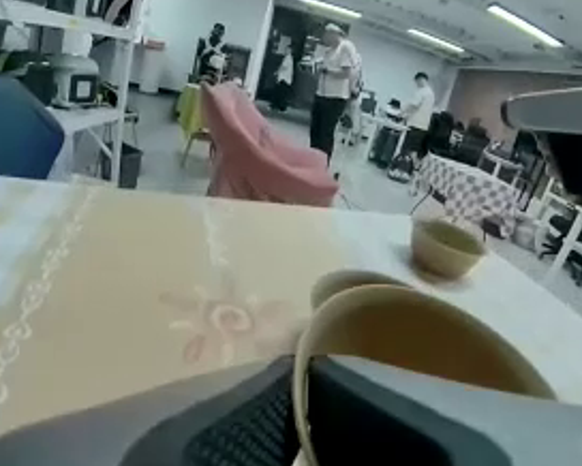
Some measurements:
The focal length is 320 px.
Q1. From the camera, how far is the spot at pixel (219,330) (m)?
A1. 0.25 m

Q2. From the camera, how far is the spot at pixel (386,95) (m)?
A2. 5.06 m

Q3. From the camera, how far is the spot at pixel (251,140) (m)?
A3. 1.27 m

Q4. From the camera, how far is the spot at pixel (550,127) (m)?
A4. 0.19 m

